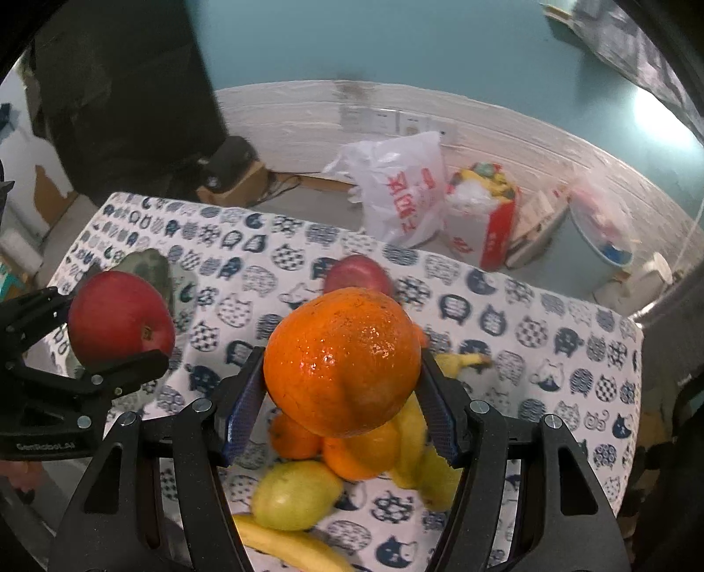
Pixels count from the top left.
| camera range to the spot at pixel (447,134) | 62.2 cm |
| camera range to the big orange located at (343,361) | 8.1 cm |
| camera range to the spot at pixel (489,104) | 49.1 cm |
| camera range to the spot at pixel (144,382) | 11.4 cm |
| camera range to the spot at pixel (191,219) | 39.4 cm |
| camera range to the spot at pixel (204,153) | 84.4 cm |
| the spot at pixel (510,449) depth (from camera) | 5.6 cm |
